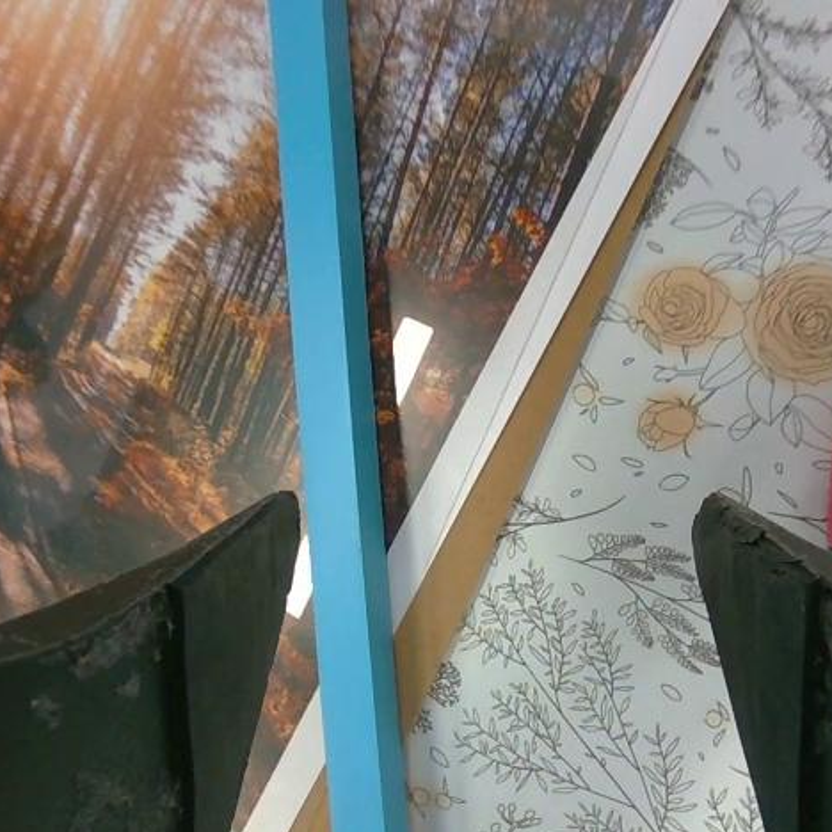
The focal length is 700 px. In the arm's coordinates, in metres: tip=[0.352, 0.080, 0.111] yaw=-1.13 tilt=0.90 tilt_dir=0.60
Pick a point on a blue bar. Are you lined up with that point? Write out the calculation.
Blue bar: at (312, 31)
Spot straight below the gripper: (547, 479)
Error right in the image ≈ -0.072 m
Error up in the image ≈ 0.148 m
Image right, in the arm's axes = (cos(yaw), sin(yaw)) = (cos(-1.13), sin(-1.13)) = (0.427, -0.904)
Image up, in the arm's axes = (-sin(yaw), cos(yaw)) = (0.904, 0.427)
Move = error right × image right + error up × image up = -0.072 × (0.427, -0.904) + 0.148 × (0.904, 0.427) = (0.103, 0.128) m
Goal = tip + move = (0.352, 0.080) + (0.103, 0.128) = (0.455, 0.208) m
Length of the move = √(0.103² + 0.128²) = 0.164 m
Lined up (within 0.02 m)? 0.164 ≥ 0.02, so no
